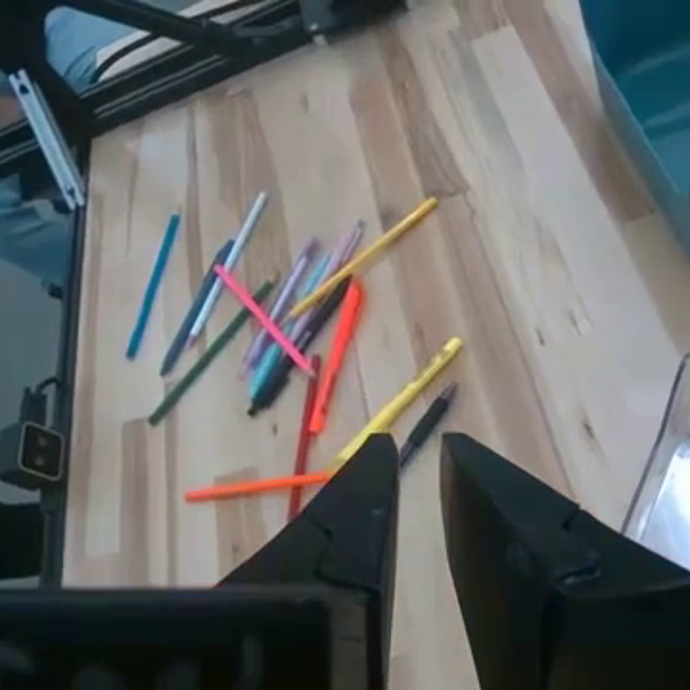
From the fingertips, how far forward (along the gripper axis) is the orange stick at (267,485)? around 303 millimeters
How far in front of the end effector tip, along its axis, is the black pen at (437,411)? around 308 millimeters
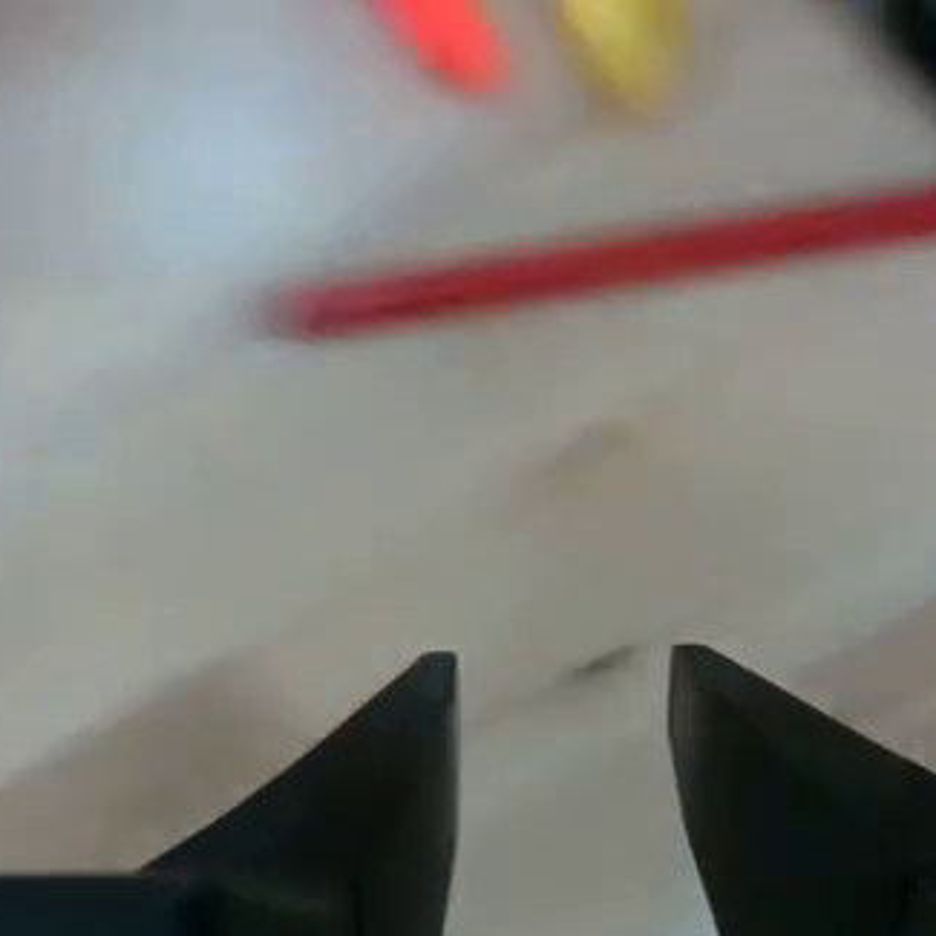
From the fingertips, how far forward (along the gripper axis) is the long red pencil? around 47 millimeters
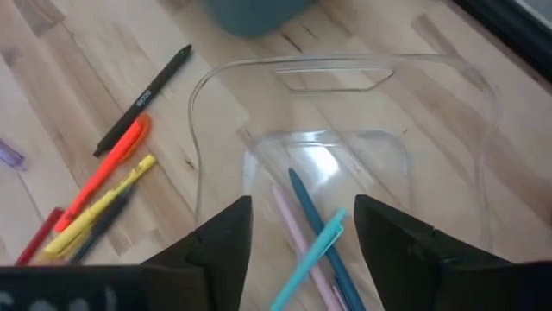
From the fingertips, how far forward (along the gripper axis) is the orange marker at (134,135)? around 164 millimeters
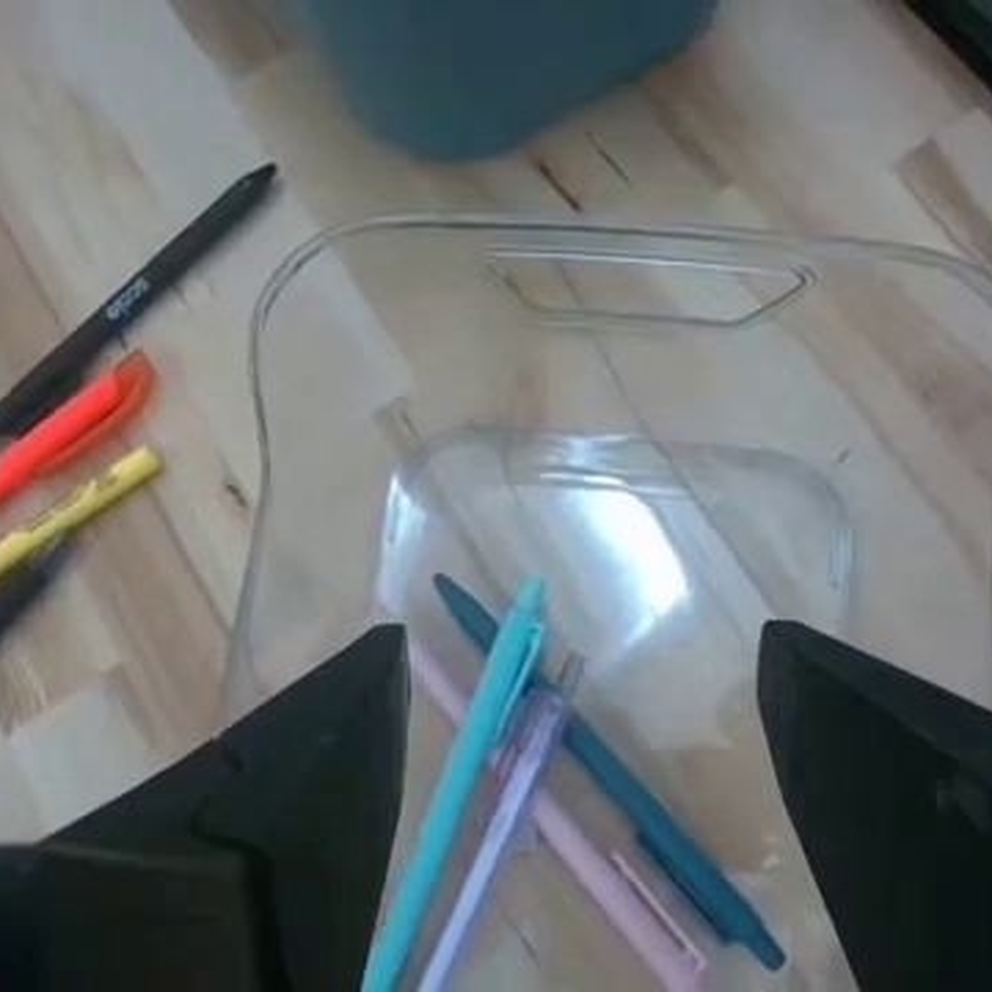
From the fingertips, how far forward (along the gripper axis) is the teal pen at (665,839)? around 109 millimeters
